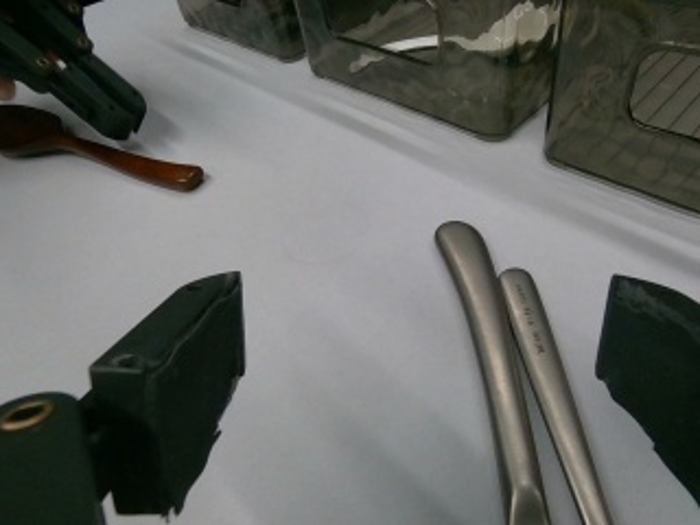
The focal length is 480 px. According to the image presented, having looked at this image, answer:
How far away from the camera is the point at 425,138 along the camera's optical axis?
0.794ft

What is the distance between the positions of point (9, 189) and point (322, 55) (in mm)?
199

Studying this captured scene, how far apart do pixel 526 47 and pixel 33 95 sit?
1.161 ft

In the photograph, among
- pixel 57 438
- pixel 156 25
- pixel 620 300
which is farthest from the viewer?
pixel 156 25

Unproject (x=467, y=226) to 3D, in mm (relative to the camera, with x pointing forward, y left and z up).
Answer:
(189, -47, 15)

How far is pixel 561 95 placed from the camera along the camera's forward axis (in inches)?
7.47

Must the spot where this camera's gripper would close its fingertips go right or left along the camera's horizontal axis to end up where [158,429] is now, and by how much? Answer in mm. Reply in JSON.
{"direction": "left", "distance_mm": 40}

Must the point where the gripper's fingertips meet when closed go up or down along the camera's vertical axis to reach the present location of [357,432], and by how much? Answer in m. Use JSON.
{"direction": "down", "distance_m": 0.045}

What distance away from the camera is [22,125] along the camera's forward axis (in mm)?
300

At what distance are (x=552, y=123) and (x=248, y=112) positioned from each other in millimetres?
179

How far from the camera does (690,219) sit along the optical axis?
175mm

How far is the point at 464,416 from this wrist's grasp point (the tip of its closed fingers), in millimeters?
54

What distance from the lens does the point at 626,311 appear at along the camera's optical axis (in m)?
0.09

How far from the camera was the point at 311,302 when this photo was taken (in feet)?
0.60

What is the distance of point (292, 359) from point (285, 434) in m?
0.03

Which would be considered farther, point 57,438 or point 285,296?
point 285,296

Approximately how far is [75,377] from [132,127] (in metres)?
0.15

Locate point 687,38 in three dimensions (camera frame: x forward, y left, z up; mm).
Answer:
(145, -108, 71)

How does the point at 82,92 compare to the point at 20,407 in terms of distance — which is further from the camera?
the point at 82,92

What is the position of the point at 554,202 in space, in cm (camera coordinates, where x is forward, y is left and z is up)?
(19.5, -8.6, 2.5)

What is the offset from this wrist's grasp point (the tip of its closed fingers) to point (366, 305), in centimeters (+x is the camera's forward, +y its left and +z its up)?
(6.6, 0.8, -0.9)

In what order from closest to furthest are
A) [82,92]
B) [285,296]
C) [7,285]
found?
[285,296] → [7,285] → [82,92]

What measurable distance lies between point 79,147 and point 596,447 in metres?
0.30

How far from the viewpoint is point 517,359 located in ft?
0.49

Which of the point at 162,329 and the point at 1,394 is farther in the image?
the point at 1,394

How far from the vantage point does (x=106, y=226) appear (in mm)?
242

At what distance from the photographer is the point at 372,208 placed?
0.21m
